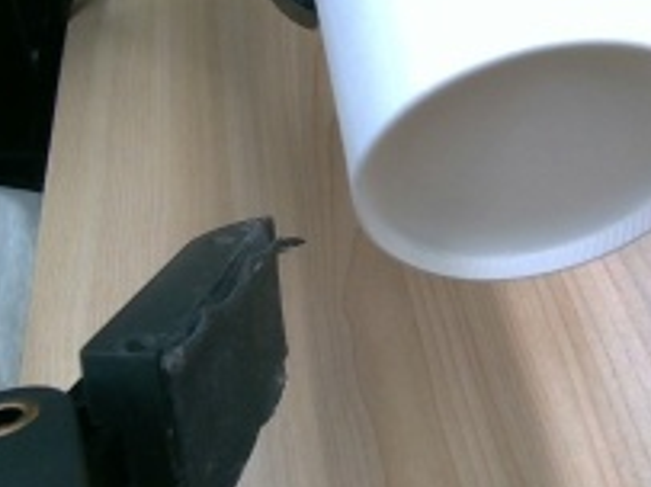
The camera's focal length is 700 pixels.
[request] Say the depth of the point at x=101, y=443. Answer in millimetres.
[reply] About 70 millimetres from the camera.
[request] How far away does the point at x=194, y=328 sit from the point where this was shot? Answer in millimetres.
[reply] 73 millimetres or so.
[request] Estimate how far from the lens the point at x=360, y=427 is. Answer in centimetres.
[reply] Close to 21.4 centimetres.
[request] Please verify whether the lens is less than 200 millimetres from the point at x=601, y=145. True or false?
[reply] True
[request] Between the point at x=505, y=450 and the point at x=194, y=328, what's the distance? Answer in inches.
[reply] Roughly 5.8 inches.
